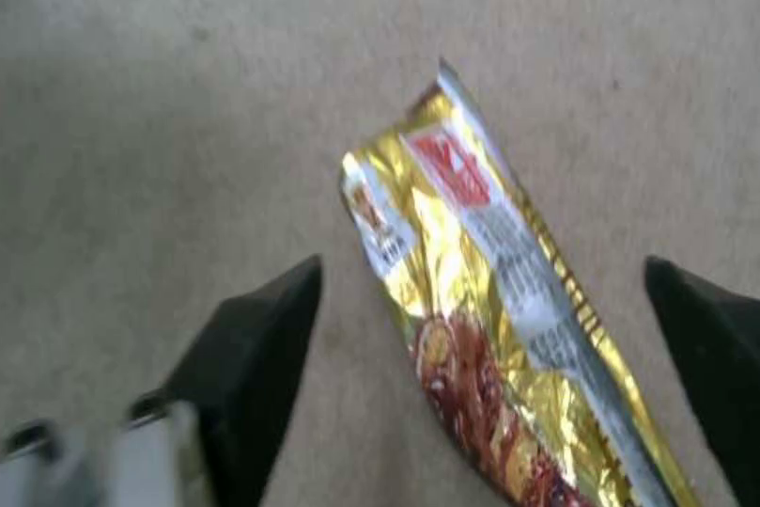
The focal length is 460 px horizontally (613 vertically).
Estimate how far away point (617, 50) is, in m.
0.23
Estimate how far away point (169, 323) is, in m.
0.16
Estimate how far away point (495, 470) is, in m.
0.15
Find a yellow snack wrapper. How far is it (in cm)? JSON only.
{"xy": [519, 352], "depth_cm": 15.4}
